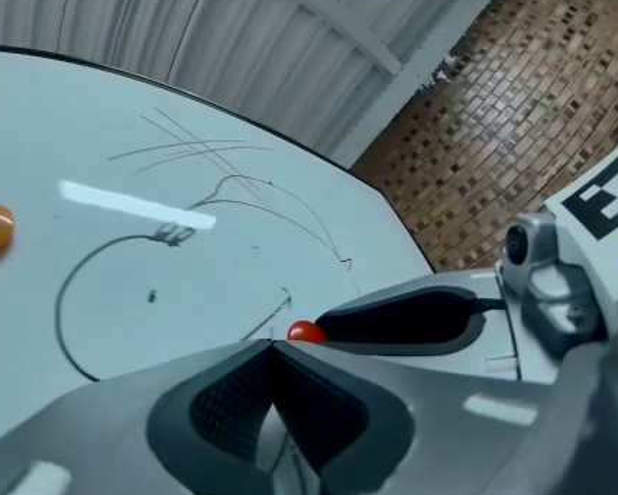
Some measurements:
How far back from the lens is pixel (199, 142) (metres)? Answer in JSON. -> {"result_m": 0.21}
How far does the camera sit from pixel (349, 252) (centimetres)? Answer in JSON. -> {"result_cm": 28}
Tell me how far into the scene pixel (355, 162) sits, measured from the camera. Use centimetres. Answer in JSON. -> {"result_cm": 154}
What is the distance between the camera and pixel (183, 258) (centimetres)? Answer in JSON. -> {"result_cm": 12}
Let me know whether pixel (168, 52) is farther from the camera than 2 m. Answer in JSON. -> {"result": false}
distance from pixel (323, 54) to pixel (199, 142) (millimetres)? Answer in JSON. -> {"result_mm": 1543}
